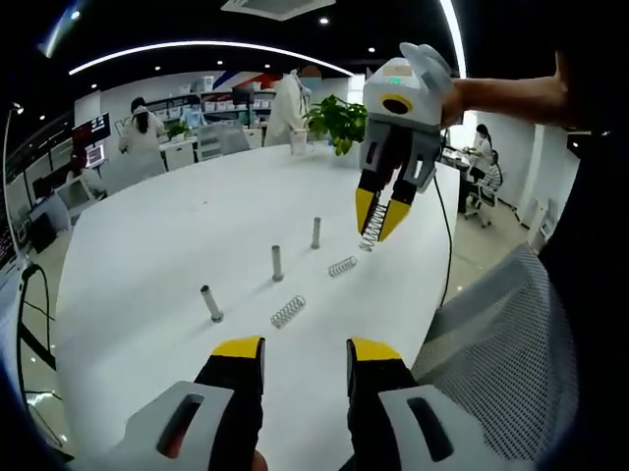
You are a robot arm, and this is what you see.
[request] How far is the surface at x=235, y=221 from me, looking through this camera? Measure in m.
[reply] The depth of the surface at x=235, y=221 is 0.447 m.
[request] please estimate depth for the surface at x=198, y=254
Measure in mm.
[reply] The surface at x=198, y=254 is at a depth of 345 mm.
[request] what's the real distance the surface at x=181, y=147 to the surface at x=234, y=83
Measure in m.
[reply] The real-world distance between the surface at x=181, y=147 and the surface at x=234, y=83 is approximately 3.723 m.
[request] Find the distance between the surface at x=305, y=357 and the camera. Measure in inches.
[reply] From the viewpoint of this photo, the surface at x=305, y=357 is 8.3 in away.
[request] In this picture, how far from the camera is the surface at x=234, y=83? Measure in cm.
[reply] The surface at x=234, y=83 appears at a camera distance of 421.4 cm.
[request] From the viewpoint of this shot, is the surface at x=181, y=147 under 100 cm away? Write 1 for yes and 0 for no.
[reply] 0
